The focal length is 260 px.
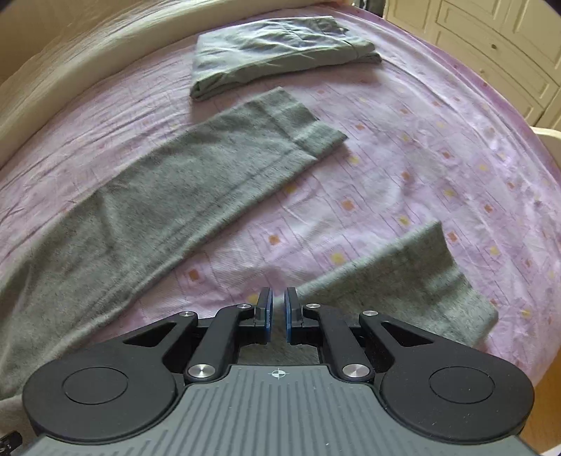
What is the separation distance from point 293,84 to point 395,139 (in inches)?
6.51

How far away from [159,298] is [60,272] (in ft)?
0.52

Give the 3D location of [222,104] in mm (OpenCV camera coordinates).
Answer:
(-77, -180, 327)

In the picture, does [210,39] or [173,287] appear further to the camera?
[210,39]

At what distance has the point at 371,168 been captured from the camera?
265 mm

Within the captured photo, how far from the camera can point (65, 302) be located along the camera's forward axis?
0.22m

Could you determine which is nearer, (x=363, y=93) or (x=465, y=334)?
(x=465, y=334)

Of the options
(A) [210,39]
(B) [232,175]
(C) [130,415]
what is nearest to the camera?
(C) [130,415]

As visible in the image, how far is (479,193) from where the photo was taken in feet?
0.80

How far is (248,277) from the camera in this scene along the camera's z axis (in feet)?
0.73

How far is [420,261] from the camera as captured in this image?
0.20m

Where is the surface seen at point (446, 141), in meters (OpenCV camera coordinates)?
(0.222, -0.123, 0.279)

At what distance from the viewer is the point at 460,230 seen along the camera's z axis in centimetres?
23.0

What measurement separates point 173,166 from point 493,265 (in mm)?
374

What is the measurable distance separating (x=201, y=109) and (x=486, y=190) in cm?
39.1

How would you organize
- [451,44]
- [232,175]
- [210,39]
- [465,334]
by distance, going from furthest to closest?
1. [451,44]
2. [210,39]
3. [232,175]
4. [465,334]

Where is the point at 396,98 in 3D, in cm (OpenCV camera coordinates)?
(17.1, -19.6, 31.4)

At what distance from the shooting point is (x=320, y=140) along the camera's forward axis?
0.28m

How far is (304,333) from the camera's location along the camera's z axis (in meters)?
0.09

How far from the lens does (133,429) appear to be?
0.04 metres

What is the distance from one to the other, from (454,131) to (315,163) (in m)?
0.22

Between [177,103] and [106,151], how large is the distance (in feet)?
0.42
